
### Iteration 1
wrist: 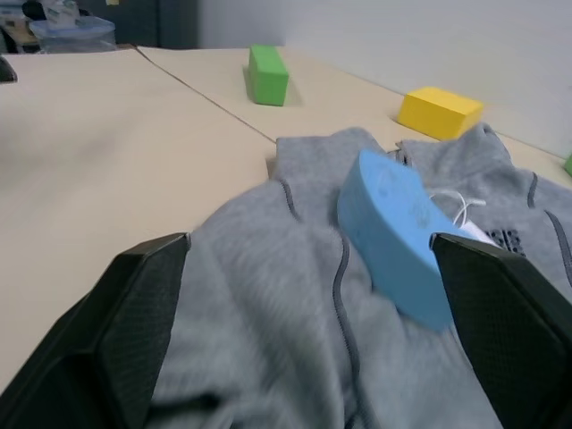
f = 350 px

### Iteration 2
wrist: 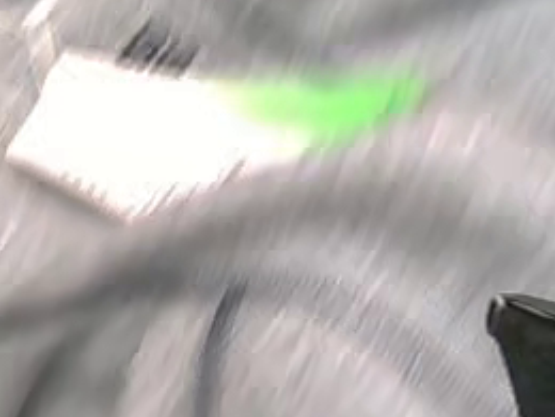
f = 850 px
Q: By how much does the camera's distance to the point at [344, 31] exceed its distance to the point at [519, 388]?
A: 162 mm
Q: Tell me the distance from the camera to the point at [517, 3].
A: 253 mm
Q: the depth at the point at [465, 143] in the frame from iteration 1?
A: 343 mm
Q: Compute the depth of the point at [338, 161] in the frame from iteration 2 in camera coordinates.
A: 216 mm
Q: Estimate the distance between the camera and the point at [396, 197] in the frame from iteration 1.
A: 208 mm
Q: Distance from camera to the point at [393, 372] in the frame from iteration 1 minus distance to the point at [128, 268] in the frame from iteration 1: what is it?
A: 73 mm
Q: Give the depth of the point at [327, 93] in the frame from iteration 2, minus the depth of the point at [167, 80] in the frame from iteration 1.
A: -232 mm
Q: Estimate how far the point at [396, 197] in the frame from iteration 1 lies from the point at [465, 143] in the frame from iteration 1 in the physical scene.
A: 185 mm
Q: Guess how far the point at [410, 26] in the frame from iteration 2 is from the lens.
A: 259 mm
